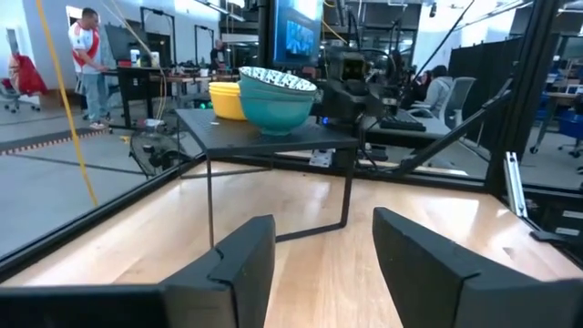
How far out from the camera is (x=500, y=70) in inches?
142.09

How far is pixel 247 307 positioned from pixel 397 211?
0.548 meters

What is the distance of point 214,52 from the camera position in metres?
4.996

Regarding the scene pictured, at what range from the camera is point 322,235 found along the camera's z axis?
474 millimetres

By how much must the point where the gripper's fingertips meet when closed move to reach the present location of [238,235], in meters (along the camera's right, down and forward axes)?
(-0.026, 0.000, -0.027)

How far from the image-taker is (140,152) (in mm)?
2453

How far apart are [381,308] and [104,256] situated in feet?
1.170

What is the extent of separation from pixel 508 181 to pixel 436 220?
231 millimetres

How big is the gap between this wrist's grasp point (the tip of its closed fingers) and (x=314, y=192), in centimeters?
52.9

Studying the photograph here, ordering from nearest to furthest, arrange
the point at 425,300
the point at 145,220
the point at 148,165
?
the point at 425,300 < the point at 145,220 < the point at 148,165

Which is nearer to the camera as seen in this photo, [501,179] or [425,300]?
[425,300]

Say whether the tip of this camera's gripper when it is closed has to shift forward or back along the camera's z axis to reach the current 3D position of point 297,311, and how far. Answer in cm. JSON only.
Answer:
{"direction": "forward", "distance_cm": 21.2}

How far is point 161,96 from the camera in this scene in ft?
15.279

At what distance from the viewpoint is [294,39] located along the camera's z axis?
127.6 centimetres

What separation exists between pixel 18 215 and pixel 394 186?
2.593m

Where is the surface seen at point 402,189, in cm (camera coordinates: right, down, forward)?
(25.4, 5.1, 69.2)

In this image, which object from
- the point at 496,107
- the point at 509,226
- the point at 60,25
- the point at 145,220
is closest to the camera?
the point at 145,220

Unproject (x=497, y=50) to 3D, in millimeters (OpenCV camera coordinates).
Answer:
(2578, -1474, 3687)

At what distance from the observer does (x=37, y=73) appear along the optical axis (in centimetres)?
505.6

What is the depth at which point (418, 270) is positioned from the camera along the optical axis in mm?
74

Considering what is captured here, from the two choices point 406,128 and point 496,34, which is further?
point 496,34

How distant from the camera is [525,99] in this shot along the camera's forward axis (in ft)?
2.038

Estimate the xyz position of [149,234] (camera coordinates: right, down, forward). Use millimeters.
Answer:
(-218, 102, 444)

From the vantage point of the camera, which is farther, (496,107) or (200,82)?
(200,82)

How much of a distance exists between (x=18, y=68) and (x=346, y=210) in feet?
21.994

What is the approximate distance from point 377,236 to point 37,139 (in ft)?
16.669

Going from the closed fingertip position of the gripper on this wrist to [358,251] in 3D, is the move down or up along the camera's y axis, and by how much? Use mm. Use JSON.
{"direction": "down", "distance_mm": 106}
